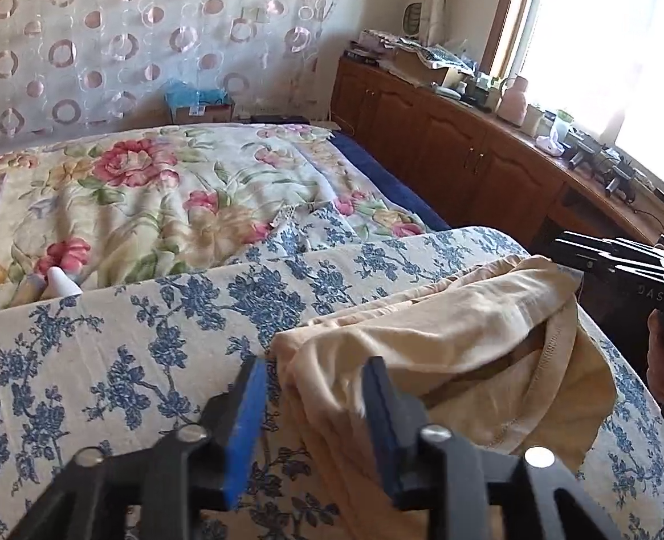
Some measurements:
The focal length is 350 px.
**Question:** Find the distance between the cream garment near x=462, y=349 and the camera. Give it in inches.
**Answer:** 6.4 inches

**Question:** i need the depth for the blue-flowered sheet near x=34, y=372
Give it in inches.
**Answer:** 6.0 inches

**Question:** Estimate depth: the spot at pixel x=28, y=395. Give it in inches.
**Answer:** 5.5 inches

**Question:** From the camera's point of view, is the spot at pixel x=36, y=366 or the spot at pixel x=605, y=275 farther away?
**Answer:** the spot at pixel x=605, y=275

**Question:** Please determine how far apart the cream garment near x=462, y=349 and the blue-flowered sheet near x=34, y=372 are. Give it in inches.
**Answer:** 9.8 inches

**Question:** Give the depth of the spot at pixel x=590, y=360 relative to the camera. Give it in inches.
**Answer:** 6.9 inches

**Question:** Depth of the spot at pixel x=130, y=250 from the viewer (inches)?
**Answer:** 23.0 inches

